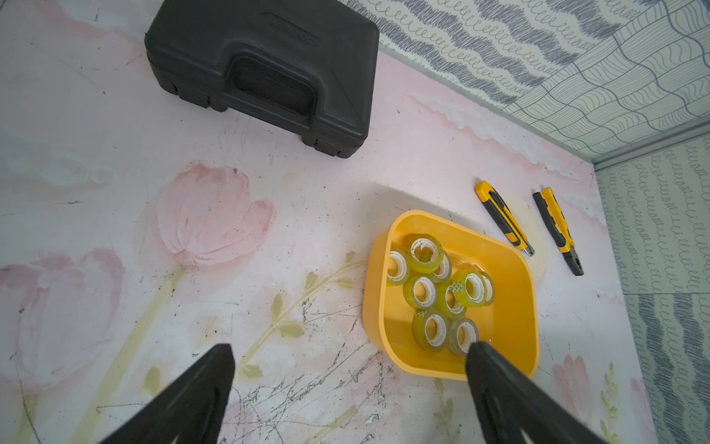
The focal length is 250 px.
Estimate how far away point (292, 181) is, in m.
0.311
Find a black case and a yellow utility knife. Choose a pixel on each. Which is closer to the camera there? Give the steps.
Black case: pixel (279, 60), depth: about 27.1 cm
Yellow utility knife: pixel (492, 199), depth: about 43.3 cm
Comparison: 27.1 < 43.3
Closer: black case
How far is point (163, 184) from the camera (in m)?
0.253
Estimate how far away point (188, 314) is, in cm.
23.5
